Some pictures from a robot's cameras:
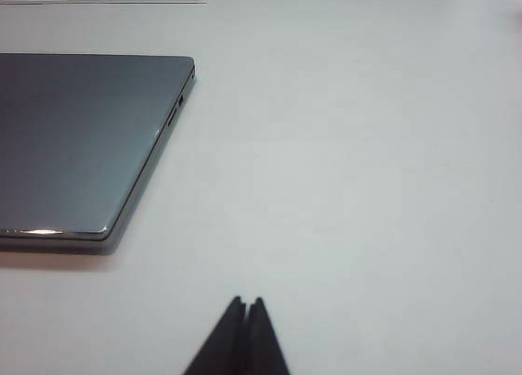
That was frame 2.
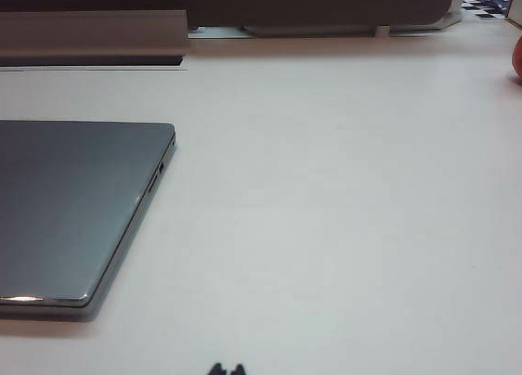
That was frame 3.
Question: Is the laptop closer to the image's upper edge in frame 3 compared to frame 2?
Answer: No.

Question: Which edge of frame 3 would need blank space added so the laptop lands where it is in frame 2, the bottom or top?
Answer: Bottom.

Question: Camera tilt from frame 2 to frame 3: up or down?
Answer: Up.

